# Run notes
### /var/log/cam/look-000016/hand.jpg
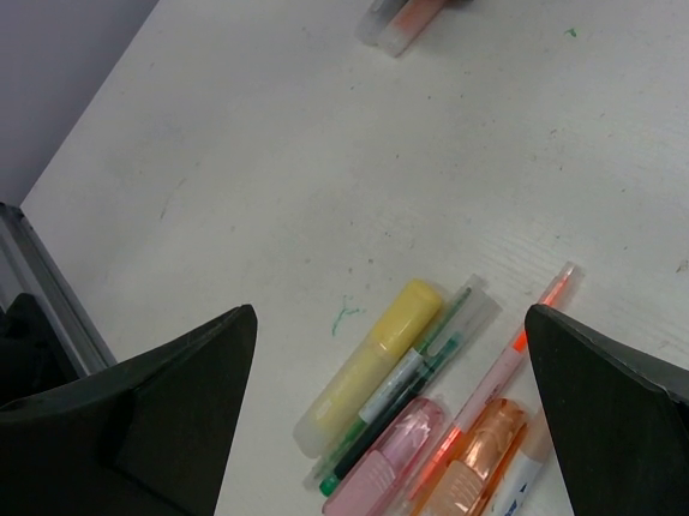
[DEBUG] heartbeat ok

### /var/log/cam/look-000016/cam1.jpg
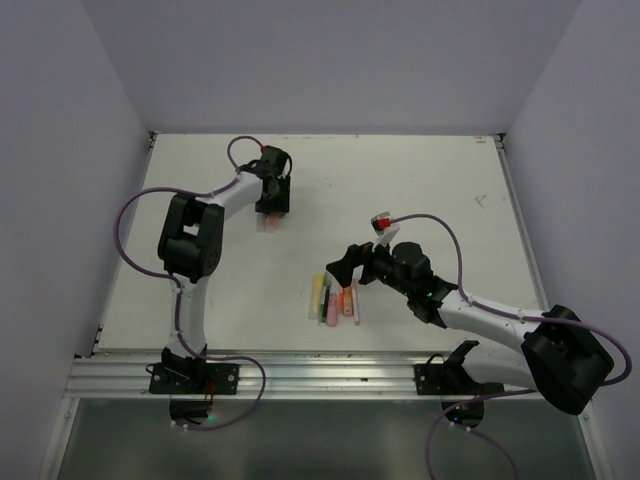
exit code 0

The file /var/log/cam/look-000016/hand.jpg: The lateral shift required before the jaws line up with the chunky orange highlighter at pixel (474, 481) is 4cm to the right.
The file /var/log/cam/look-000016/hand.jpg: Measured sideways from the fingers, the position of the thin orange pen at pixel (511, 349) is 6cm to the right.
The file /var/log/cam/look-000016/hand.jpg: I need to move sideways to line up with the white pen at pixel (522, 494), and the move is 6cm to the right.
